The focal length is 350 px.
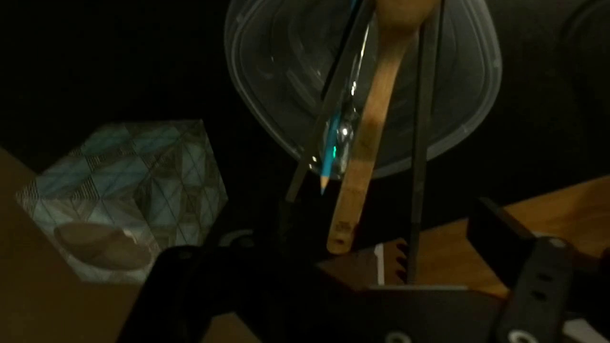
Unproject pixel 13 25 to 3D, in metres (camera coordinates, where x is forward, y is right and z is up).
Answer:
(0.334, -0.280, 0.141)

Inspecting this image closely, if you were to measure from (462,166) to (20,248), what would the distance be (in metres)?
0.52

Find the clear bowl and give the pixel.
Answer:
(457, 128)

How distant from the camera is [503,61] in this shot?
28.7 cm

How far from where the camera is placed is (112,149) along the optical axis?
323 mm

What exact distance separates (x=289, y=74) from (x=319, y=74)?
1.09 inches

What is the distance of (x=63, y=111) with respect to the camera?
1.268 feet

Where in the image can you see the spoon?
(364,157)

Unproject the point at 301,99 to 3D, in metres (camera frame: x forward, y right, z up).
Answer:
(0.308, -0.005, 0.065)

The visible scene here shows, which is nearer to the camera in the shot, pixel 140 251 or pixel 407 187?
pixel 140 251

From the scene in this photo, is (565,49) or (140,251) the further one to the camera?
(140,251)

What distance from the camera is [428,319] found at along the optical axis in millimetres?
85

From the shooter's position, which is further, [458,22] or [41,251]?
[41,251]

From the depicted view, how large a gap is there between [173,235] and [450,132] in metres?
0.24

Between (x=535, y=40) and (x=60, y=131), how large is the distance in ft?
1.59

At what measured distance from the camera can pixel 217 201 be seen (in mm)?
399

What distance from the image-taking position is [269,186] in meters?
0.41

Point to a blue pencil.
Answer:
(330, 147)

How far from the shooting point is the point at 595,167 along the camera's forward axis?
0.33m

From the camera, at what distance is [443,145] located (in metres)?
0.26
